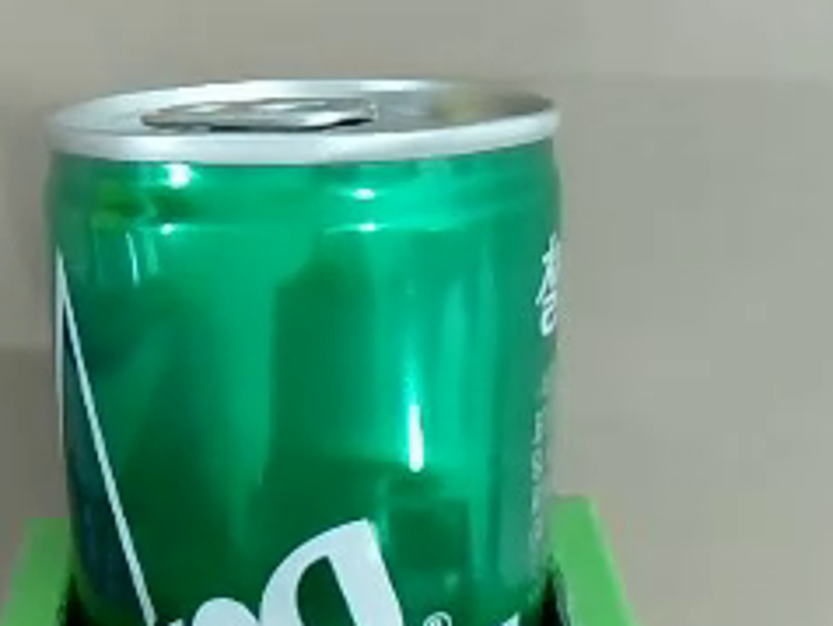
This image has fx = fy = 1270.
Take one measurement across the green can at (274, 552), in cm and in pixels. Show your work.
Real size ~ 4.7 cm
Edges: (71, 552), (544, 552)
Size in the image = 544 - 71 = 473 px
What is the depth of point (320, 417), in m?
0.109
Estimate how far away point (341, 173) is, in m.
0.106
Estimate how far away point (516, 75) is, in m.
0.167
